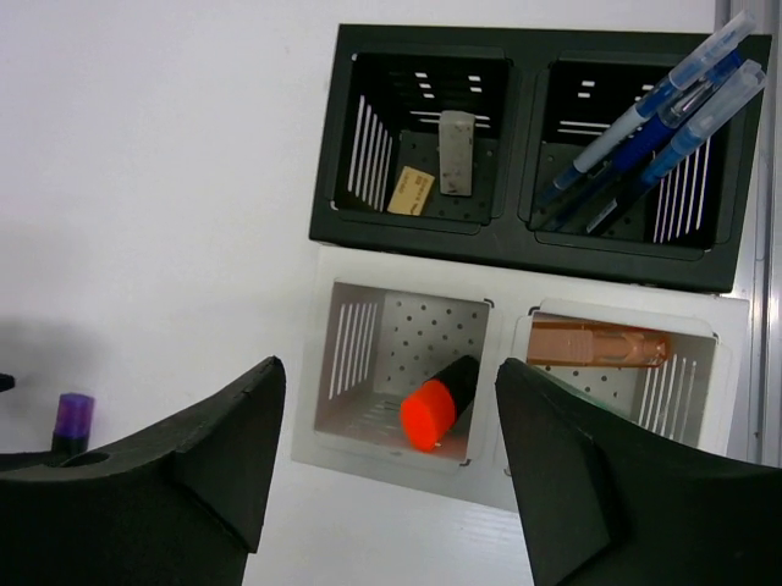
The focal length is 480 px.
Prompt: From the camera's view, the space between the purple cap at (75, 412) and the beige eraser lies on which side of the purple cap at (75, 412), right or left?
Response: Right

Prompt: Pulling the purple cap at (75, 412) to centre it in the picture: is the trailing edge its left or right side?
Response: Left

